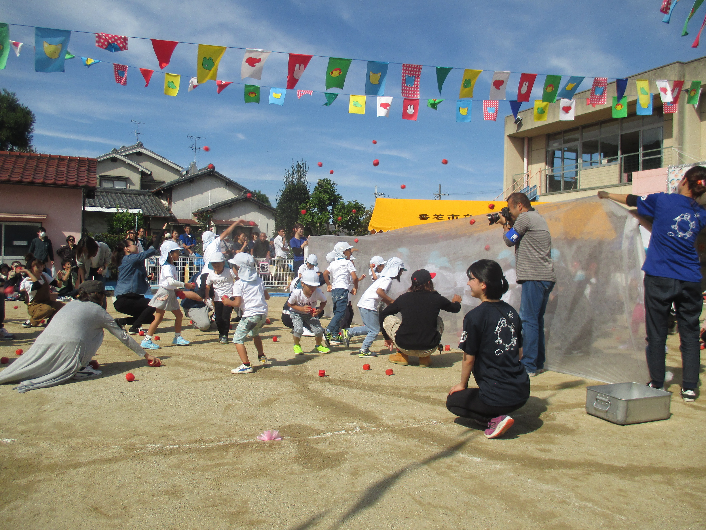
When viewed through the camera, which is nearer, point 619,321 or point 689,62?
point 619,321

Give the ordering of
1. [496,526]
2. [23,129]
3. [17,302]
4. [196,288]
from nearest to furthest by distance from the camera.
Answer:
[496,526]
[196,288]
[17,302]
[23,129]

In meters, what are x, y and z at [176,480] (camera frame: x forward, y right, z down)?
(2.93, -1.14, 1.39)

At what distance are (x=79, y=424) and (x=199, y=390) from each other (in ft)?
4.07

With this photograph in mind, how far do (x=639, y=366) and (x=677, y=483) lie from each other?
7.06ft

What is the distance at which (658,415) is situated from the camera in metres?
3.91

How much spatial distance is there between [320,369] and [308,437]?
2413mm

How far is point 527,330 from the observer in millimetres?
5293

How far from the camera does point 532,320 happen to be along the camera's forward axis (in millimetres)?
5258

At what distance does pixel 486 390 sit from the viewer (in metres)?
3.57

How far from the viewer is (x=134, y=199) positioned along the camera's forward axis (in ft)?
102

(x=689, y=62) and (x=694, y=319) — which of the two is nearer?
(x=694, y=319)

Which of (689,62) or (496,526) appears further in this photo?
(689,62)

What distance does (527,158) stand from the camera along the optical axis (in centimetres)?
2352

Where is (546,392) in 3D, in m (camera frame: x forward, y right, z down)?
(4.82, 2.06, 1.35)

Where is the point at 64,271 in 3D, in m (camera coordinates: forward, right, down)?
(11.14, -7.09, 0.16)

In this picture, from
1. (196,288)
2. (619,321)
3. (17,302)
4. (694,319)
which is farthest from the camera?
(17,302)

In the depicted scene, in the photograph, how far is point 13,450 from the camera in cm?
337

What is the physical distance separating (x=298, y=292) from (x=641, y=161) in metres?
18.0

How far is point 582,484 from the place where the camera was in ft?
9.36

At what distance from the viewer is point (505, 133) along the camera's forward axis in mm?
23531

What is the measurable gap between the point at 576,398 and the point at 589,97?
7.23m

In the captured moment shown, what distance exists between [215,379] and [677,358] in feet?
20.0
